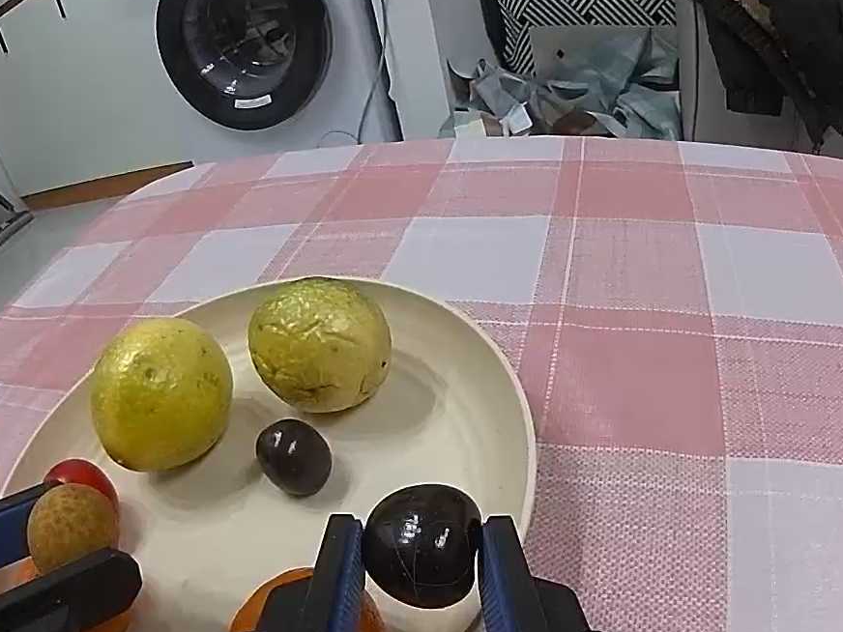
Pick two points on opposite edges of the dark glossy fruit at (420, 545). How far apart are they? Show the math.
Physical size: about 2.5 cm
Edges: (413, 605), (428, 484)
Size in pixels = sqrt((428 - 413)^2 + (605 - 484)^2) = 122 px
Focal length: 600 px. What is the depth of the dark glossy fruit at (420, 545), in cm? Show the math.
Distance from the camera = focal length * physical size / size in pixels = 600 * 2.5 / 122 = 12.3 cm
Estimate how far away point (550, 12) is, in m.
1.36
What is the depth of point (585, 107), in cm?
124.4
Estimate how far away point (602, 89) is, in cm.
129.6
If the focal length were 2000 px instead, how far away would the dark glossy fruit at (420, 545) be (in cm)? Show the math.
Distance from the camera = focal length * physical size / size in pixels = 2000 * 2.5 / 122 = 41.0 cm
